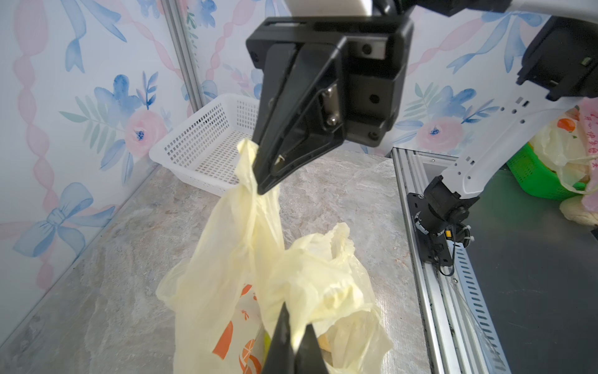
Is the point at (502,113) or is the green crate at pixel (530,175) the farther one from the camera? Tell me briefly. Answer: Looks like the green crate at pixel (530,175).
What's nearer the camera in this picture, the point at (231,132) or the point at (423,293)? Tell me briefly. Answer: The point at (423,293) is in front.
Estimate the camera's range to the point at (292,115). Report lengths in inches. Tell me briefly. Answer: About 4.3 inches from the camera.
What is the true 3D distance from the green crate at pixel (530,175) to the point at (386,102)? Report lengths in inches. Tell me briefly. Answer: Best guess: 31.7 inches.
I want to know how far the point at (335,44) is from the camera. Report lengths in inches. Tell me briefly. Answer: The camera is 4.3 inches from the point at (335,44).
Find the distance between the point at (342,78) and the point at (502,113). Report lengths in inches. Tell me briefly. Answer: My estimate is 15.1 inches.
So is the point at (342,78) further from the camera than 10 inches, would you say? Answer: no
